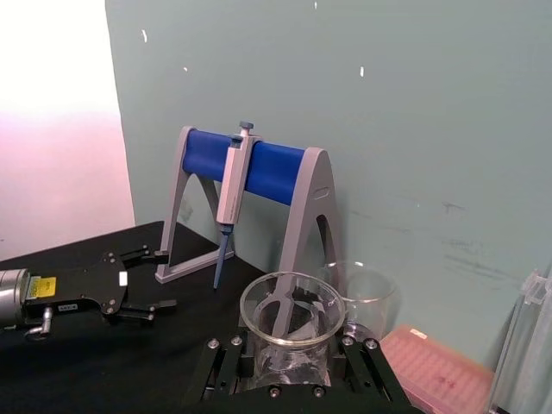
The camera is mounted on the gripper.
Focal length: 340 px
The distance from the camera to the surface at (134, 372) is 423 millimeters.
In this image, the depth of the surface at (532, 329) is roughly 340 millimeters.
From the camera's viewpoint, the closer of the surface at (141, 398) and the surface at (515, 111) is the surface at (515, 111).
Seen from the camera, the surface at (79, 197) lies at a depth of 1025 millimeters.
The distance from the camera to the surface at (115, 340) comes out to 474 millimeters.
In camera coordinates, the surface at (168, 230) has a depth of 603 millimeters.
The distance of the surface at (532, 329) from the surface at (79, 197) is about 1103 millimeters.
